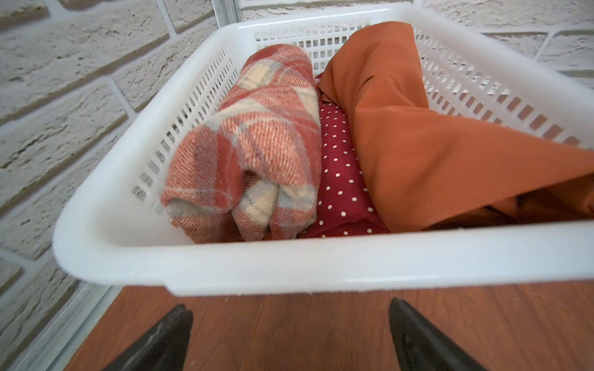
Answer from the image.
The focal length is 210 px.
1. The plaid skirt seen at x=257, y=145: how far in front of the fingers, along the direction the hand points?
around 4.4 centimeters
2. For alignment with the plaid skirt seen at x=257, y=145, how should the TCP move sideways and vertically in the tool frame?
1.9 centimeters left; 5.9 centimeters up
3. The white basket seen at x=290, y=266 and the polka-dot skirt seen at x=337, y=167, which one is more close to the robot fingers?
the white basket
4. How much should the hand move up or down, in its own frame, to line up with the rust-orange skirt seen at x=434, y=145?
5.7 centimeters up
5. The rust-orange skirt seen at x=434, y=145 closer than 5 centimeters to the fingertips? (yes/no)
no
